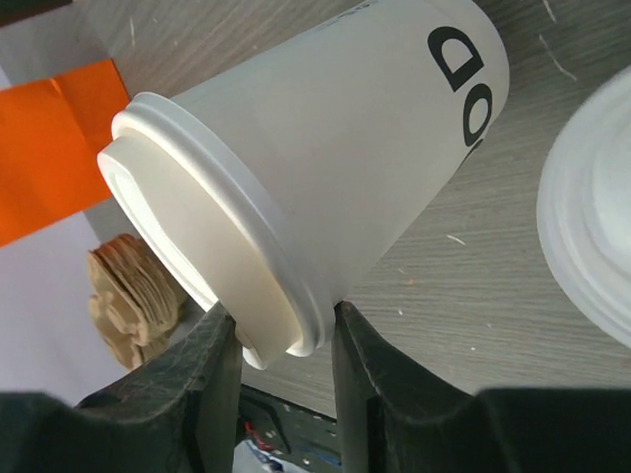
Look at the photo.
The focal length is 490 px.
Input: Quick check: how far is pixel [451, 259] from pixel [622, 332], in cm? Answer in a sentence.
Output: Pixel [451, 259] and pixel [622, 332] are 10.1 centimeters apart.
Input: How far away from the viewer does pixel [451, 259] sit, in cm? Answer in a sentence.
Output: Looking through the camera, pixel [451, 259] is about 25.4 centimeters away.
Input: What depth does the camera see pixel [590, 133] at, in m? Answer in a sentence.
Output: The distance between the lens and pixel [590, 133] is 0.146 meters.
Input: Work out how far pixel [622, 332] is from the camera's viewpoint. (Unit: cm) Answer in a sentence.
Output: In camera coordinates, pixel [622, 332] has a depth of 15.9 centimeters.
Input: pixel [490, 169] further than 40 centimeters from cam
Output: No.
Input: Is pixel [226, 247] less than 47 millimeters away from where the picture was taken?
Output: No.
